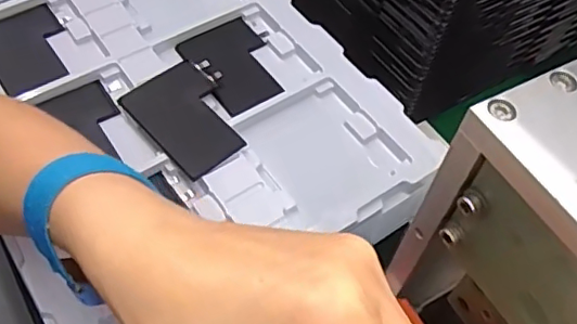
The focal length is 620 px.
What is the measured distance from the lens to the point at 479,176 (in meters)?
0.230

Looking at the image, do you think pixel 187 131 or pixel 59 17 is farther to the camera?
pixel 59 17

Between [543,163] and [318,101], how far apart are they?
273 mm

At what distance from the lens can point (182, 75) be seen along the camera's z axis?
45.9 cm

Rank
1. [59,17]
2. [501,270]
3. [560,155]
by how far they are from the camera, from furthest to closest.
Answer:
1. [59,17]
2. [501,270]
3. [560,155]

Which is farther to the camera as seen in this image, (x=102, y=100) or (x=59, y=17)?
(x=59, y=17)

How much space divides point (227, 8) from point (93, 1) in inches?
4.45

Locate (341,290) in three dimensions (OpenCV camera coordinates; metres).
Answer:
(0.015, 0.038, 0.185)

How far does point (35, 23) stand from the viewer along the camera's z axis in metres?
0.490

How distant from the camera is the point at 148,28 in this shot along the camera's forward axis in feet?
1.612

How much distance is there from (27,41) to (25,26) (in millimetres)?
13

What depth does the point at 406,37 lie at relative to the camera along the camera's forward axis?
482mm

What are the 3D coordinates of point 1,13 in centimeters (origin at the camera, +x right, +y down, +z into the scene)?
(-23.3, -12.1, 48.3)

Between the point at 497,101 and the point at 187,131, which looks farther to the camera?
the point at 187,131

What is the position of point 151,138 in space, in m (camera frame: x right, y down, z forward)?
(-0.097, -0.017, 0.430)

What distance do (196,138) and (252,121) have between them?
0.043 meters

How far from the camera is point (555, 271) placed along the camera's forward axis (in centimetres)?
21.7

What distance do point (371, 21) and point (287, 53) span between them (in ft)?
0.245

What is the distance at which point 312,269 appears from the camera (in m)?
0.191

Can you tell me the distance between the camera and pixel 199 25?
1.614 ft

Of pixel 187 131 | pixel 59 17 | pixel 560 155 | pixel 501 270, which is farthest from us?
pixel 59 17

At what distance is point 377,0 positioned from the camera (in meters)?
0.482

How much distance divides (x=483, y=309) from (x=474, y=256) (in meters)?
0.044
